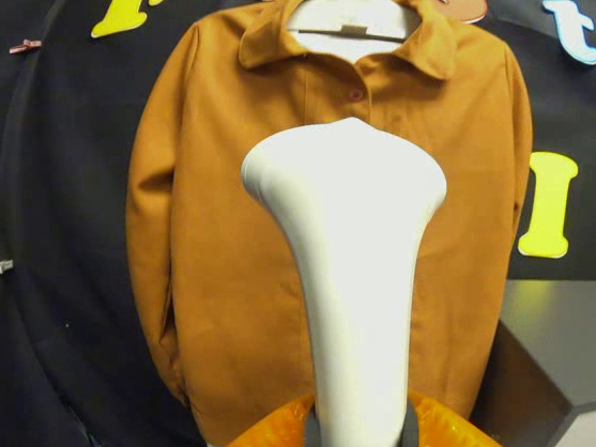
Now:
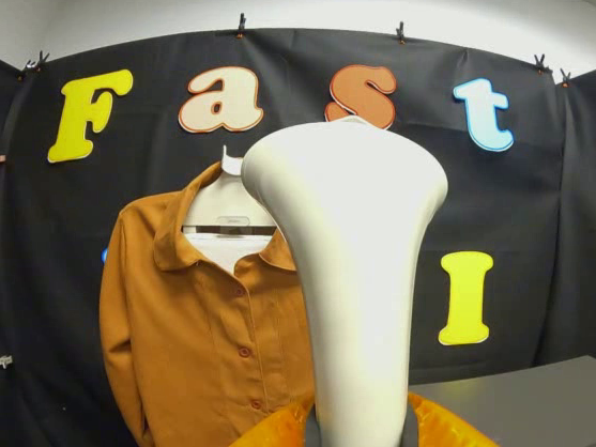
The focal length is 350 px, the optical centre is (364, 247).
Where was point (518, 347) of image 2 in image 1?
[593, 267]
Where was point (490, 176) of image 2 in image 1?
[577, 86]
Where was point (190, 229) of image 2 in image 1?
[293, 30]
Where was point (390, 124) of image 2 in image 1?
[481, 17]
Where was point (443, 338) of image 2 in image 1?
[523, 246]
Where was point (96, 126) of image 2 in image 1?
[153, 0]
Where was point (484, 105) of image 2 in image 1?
[572, 21]
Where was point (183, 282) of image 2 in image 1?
[274, 90]
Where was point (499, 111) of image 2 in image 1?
[586, 31]
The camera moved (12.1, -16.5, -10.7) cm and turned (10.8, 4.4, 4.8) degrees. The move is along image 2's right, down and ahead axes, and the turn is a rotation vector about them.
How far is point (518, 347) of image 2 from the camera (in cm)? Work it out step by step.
Same point in image 1: (593, 267)
Lens distortion: too large to triangulate
Depth: about 103.9 cm
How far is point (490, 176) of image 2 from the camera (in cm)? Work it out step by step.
Same point in image 1: (577, 86)
Lens distortion: too large to triangulate
Depth: about 99.3 cm
